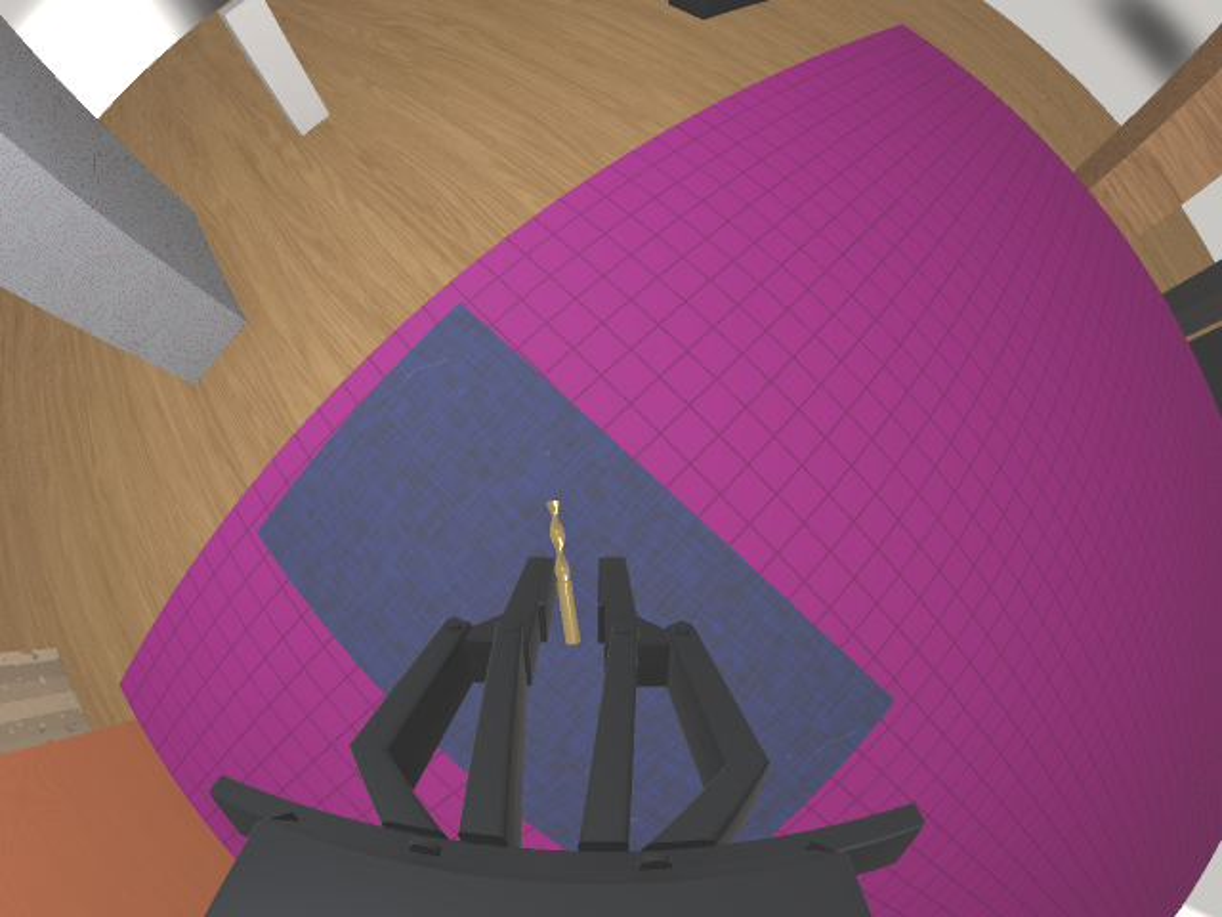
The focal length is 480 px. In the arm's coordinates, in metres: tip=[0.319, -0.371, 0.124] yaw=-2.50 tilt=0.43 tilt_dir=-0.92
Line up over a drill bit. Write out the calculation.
Drill bit: at (564, 577)
Going straight down, the gripper lands at: (587, 564)
Gap right in the image: about -0.011 m
Gap up in the image: about -0.007 m
Image right, in the arm's axes = (cos(yaw), sin(yaw)) = (cos(-2.50), sin(-2.50)) = (-0.801, -0.598)
Image up, in the arm's axes = (-sin(yaw), cos(yaw)) = (0.598, -0.801)
Move = gap right * image right + gap up * image up = -0.011 * (-0.801, -0.598) + (-0.007) * (0.598, -0.801) = (0.005, 0.012) m
Target = tip + move = (0.319, -0.371) + (0.005, 0.012) = (0.324, -0.359) m
Length of the move = sqrt(0.005^2 + 0.012^2) = 0.013 m
Lined up before moving (within 0.02 m)? 0.013 < 0.02, so yes
